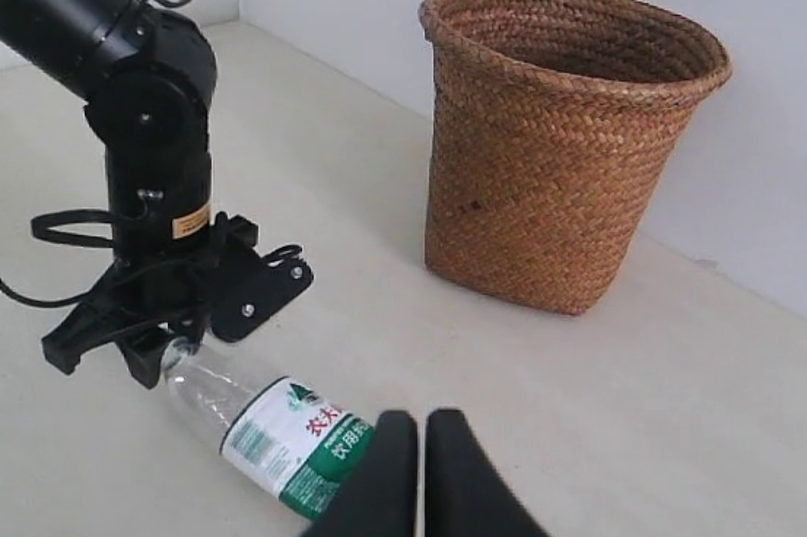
To reach the wicker basket located at [571, 85], how far do I go left or right, up or down, forward or back? No need to be exact.
right by 10 cm / up by 2 cm / forward by 41 cm
Hey, is the green-and-white label located at [298, 444] within 81 cm of your fingertips right now? (yes/no)
yes
